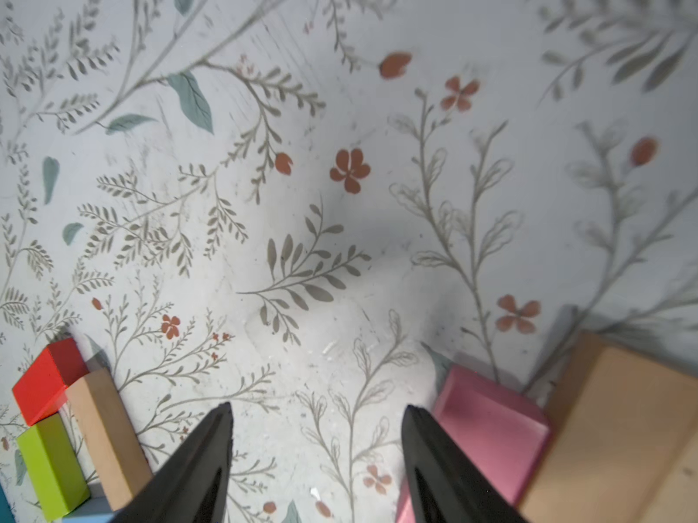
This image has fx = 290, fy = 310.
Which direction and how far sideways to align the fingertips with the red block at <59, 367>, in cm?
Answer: left: 16.8 cm
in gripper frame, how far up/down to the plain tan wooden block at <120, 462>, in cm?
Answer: down: 8.9 cm
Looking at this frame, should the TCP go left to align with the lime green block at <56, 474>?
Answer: yes
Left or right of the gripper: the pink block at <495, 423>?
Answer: right
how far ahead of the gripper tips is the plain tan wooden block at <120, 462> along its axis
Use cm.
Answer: 3.9 cm
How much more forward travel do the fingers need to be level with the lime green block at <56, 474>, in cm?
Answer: 5.1 cm
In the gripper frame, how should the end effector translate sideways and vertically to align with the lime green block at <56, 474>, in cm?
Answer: left: 18.0 cm; down: 12.4 cm
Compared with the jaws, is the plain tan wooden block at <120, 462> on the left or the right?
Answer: left
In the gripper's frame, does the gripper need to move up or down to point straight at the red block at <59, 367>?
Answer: down
